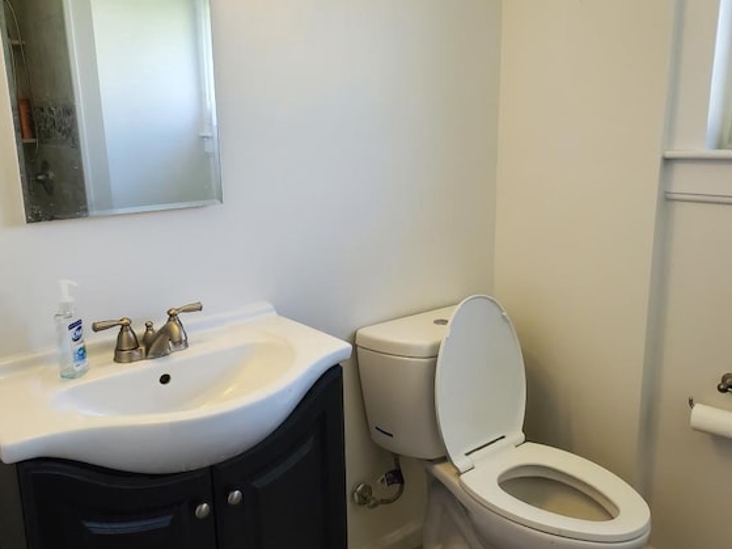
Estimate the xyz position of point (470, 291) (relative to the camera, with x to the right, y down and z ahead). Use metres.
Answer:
(0.34, 0.06, 2.12)

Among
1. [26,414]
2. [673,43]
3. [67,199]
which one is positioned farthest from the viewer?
[673,43]

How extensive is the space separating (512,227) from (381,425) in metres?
0.77

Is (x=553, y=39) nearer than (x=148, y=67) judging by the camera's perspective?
No

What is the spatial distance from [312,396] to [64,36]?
0.87 metres

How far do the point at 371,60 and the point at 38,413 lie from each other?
1.17 metres

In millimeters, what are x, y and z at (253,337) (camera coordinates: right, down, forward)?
(-259, 145, 1494)

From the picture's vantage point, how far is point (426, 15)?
1826mm

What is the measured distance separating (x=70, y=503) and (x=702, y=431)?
151cm

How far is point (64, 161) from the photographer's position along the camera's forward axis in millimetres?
1304

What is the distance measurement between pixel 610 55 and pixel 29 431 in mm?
1637

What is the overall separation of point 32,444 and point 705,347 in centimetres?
159

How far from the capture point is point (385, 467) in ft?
6.48

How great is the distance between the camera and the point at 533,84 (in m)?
1.97

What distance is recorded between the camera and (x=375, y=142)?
5.83 feet

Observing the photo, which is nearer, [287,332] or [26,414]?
[26,414]

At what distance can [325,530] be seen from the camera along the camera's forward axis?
56.9 inches

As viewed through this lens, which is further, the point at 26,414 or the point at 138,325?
the point at 138,325

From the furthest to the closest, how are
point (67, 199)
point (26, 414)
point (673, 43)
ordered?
point (673, 43) → point (67, 199) → point (26, 414)

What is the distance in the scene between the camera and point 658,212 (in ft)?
5.73

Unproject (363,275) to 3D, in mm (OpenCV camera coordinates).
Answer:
(-8, 4, 1820)

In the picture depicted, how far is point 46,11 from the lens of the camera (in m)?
1.25

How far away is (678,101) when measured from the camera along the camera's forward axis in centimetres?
168
